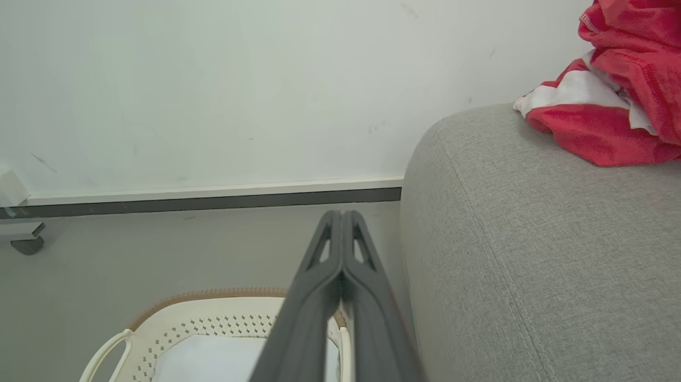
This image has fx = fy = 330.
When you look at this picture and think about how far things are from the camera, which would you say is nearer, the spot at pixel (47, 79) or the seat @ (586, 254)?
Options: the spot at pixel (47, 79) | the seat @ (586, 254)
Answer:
the seat @ (586, 254)
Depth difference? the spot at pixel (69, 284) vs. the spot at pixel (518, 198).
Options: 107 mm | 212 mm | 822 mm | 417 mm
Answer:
417 mm
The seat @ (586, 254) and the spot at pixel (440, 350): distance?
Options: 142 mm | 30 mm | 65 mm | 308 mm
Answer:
142 mm
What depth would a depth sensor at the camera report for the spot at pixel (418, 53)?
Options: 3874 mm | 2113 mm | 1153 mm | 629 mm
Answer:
629 mm
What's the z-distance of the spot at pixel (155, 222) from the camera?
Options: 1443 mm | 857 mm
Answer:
857 mm
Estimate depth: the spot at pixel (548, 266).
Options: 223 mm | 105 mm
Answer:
223 mm
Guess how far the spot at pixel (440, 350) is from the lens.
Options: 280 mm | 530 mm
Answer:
280 mm
